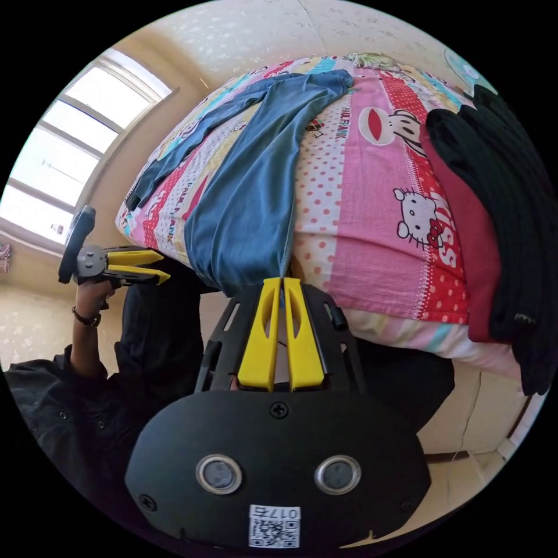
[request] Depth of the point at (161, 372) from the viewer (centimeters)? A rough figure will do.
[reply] 29cm
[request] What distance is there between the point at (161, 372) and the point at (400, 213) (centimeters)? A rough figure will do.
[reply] 53cm
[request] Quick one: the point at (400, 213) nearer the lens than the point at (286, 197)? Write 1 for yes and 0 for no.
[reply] 1
